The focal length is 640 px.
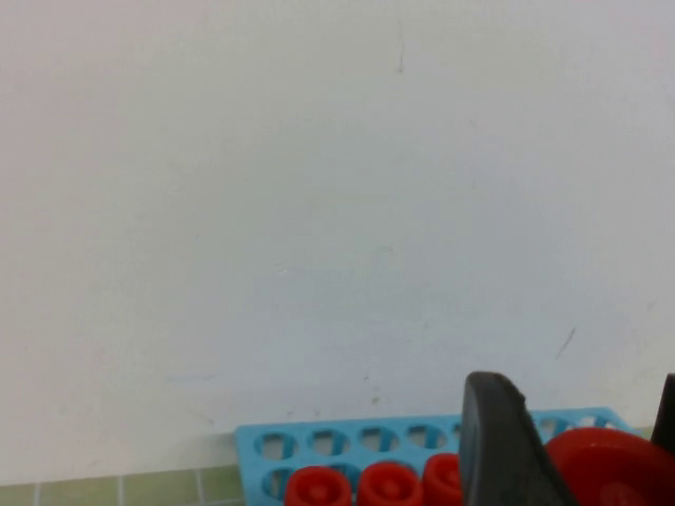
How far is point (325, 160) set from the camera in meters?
0.37

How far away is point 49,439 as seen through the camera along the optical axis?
1.300 feet

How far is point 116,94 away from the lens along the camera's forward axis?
12.94 inches

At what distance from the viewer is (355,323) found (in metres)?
0.42

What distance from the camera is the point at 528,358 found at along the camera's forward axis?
0.48m

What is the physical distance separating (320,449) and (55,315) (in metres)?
0.18

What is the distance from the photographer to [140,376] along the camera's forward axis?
0.40m

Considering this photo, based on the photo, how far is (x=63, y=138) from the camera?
1.083 ft

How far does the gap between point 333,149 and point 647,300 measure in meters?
0.28

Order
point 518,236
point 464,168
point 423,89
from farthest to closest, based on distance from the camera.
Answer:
1. point 518,236
2. point 464,168
3. point 423,89

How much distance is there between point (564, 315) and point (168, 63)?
32.2cm

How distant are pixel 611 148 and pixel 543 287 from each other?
10.4 centimetres

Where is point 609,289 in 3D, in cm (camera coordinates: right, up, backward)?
(19.7, -2.2, -47.2)

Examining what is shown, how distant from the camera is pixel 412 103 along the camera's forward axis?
0.37m

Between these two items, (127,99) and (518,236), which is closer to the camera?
(127,99)

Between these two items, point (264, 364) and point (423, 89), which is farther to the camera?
point (264, 364)

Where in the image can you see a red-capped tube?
(611, 468)

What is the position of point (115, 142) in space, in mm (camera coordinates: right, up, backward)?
(-117, 61, -338)
